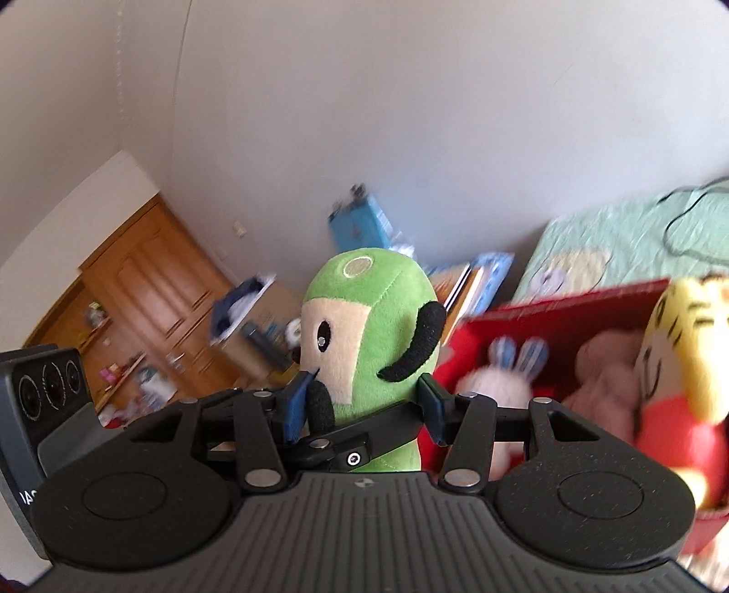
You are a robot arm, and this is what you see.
> Looking at this photo, what's the depth of the surface at [346, 386]? Measure in centimetres.
13 centimeters
> Could you tell me how far apart the surface at [407, 371] and the surface at [148, 236] really are? Measure in centimetres.
270 centimeters
> Compute the depth of the surface at [132, 197] in camera coordinates. Measure in centimetres.
208 centimeters
